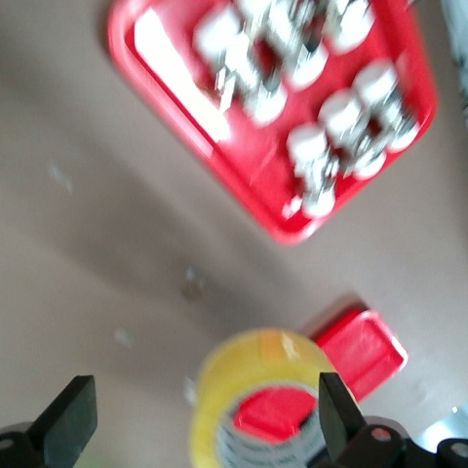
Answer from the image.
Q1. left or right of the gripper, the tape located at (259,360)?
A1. Right

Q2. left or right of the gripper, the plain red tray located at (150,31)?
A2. Left

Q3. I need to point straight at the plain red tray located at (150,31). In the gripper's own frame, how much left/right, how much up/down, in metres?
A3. 0.06 m left / 0.23 m up

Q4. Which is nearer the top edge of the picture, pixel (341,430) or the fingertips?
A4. The fingertips

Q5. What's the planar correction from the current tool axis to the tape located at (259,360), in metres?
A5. 0.03 m right / 0.05 m down

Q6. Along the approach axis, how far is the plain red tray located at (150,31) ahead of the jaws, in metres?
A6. Around 0.20 m

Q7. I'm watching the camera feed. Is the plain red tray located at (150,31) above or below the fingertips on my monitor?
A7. Above

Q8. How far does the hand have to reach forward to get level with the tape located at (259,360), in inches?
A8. Around 5 in

